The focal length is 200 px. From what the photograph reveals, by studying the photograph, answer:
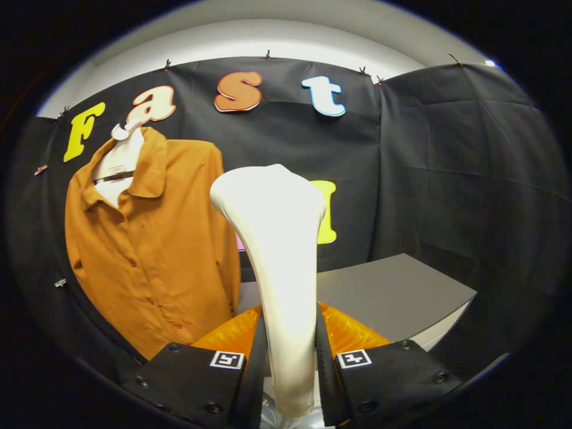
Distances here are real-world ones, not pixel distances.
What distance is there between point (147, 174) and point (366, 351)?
0.379 m

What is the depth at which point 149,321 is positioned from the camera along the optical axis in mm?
275

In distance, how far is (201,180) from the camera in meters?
0.318

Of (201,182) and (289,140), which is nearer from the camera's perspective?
(201,182)

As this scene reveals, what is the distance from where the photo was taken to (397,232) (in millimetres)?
932

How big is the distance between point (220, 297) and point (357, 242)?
84.0cm

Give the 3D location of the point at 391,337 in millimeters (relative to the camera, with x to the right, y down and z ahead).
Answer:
(190, 253, 243)

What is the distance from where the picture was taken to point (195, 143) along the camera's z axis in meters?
0.324

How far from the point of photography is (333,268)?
3.209 ft

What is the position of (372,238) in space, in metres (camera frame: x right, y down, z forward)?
(0.494, 0.155, 1.027)

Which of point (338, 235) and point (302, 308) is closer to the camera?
point (302, 308)

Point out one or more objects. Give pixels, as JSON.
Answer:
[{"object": "hanger", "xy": [117, 161]}, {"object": "white garment steamer", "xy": [279, 249]}]

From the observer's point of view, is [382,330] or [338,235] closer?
[382,330]

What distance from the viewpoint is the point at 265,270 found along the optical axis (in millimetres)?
109

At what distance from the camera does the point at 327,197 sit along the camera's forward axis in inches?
34.50

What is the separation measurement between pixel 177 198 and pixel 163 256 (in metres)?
0.124

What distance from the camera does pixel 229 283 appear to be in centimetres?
35.5

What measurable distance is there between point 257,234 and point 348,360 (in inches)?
3.58
